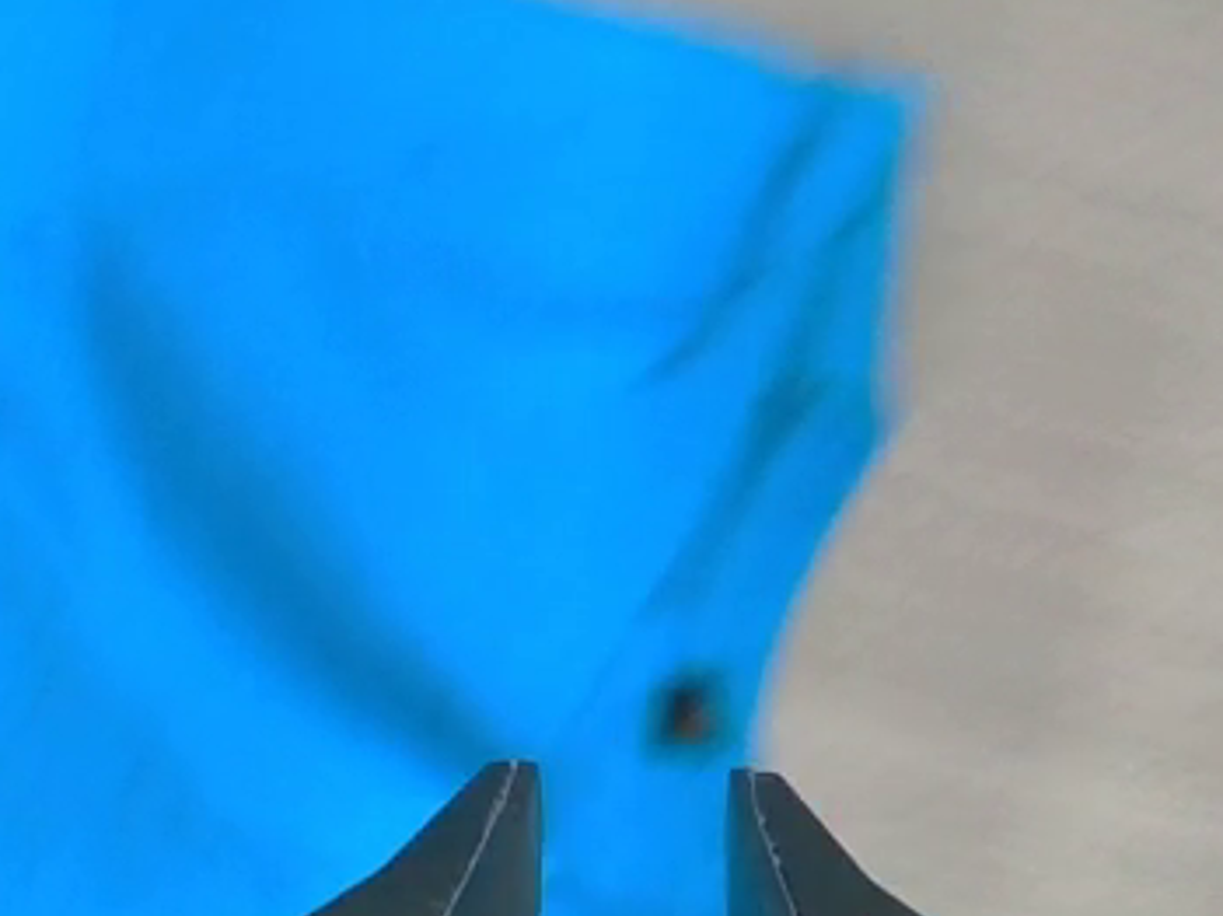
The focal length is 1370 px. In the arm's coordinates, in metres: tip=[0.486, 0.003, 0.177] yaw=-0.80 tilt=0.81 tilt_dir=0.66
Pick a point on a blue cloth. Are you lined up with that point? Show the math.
Blue cloth: pixel (169, 379)
Going straight down, the gripper lands at: (559, 662)
Gap right in the picture ≈ -0.084 m
Gap up in the picture ≈ 0.062 m
Picture right, in the arm's axes = (cos(yaw), sin(yaw)) = (cos(-0.80), sin(-0.80)) = (0.697, -0.717)
Picture up, in the arm's axes = (-sin(yaw), cos(yaw)) = (0.717, 0.697)
Move = gap right × picture right + gap up × picture up = -0.084 × (0.697, -0.717) + 0.062 × (0.717, 0.697) = (-0.014, 0.103) m
Target = tip + move = (0.486, 0.003) + (-0.014, 0.103) = (0.472, 0.106) m
Distance to move = √((-0.014)² + 0.103²) = 0.104 m
Lined up (within 0.02 m)? 0.104 ≥ 0.02, so no
